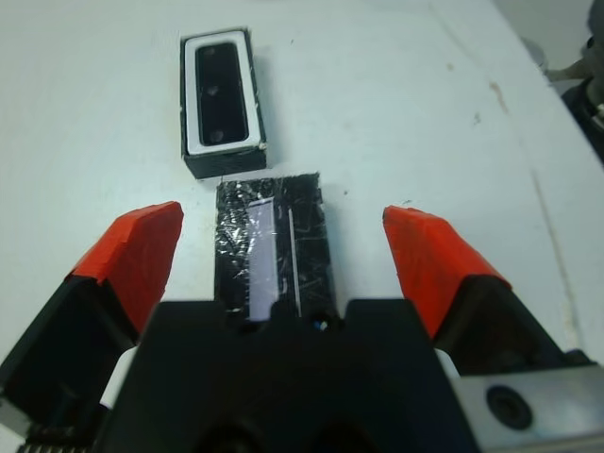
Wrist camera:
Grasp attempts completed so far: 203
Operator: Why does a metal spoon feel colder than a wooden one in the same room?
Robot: Metal conducts heat away from your hand faster than wood does.
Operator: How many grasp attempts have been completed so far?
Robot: 203 grasp attempts
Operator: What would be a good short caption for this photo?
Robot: Gripper poised over a small taped block
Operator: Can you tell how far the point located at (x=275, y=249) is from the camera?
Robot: The camera is 12.8 centimetres from the point located at (x=275, y=249).
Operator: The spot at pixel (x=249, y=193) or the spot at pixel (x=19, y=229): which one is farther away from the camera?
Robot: It's the spot at pixel (x=19, y=229).
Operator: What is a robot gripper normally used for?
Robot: Grasping and moving objects
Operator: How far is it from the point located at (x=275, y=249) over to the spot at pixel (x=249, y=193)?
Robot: It's about 3.2 centimetres.
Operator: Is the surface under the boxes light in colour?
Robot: Yes, it is.
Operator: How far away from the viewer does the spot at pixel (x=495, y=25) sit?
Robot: 20.1 centimetres, roughly.
